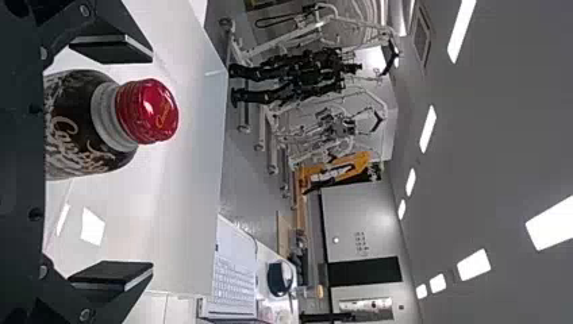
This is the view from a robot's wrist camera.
the surface at (275, 76) camera range: 2.84 m
lens-to-surface at (227, 189) distance: 2.66 m
the surface at (438, 114) camera range: 4.34 m
the surface at (488, 234) camera range: 3.41 m
distance camera to the surface at (137, 236): 0.33 m
